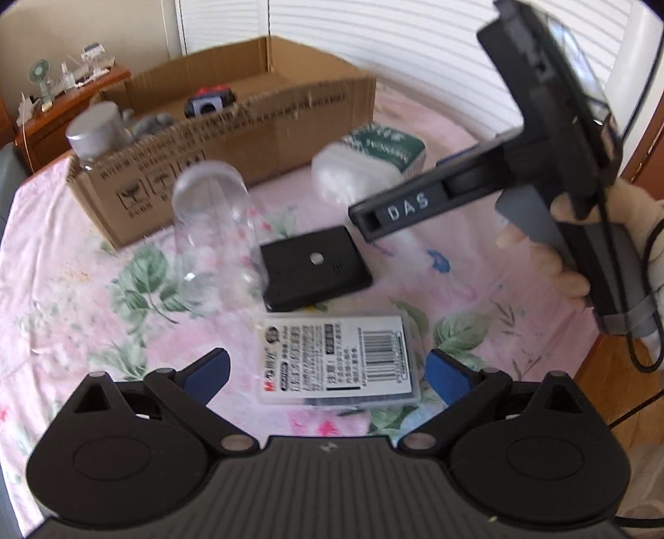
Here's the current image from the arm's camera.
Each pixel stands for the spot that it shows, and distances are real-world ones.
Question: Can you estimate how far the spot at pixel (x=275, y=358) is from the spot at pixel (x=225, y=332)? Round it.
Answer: approximately 4 cm

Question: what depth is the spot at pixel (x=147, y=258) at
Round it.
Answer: approximately 20 cm

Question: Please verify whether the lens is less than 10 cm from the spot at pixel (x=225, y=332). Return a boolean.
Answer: false

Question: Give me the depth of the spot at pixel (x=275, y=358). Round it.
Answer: approximately 16 cm

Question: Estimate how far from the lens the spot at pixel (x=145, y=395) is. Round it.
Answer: approximately 8 cm

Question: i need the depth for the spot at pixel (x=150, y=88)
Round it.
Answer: approximately 30 cm

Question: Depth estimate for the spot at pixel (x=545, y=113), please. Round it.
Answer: approximately 7 cm

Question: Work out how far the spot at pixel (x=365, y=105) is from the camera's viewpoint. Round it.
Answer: approximately 23 cm

